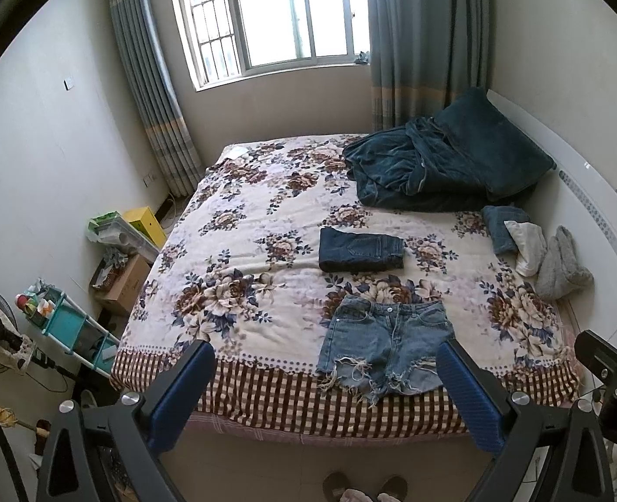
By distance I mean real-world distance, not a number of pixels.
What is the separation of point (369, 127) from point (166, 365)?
76.77 inches

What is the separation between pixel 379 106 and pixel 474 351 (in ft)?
5.46

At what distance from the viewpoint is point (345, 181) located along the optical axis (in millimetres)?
1322

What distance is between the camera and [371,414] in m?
0.60

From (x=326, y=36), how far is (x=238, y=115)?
92.7 centimetres

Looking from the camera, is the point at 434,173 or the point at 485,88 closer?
the point at 434,173

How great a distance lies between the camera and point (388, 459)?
82.4cm

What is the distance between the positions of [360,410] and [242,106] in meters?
2.07

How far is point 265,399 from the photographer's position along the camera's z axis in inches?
26.16

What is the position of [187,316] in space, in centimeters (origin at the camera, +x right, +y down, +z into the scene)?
(-45.0, 23.5, 89.9)

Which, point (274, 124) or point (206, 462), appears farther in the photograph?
point (274, 124)

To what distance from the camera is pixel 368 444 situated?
1.964ft

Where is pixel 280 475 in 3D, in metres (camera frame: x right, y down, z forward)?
(-0.138, 0.946, 0.835)

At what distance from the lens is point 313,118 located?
1844 millimetres

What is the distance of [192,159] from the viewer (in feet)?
6.81

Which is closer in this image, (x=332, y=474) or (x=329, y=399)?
(x=329, y=399)

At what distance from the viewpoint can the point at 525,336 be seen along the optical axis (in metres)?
0.65

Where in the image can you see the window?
(275, 22)
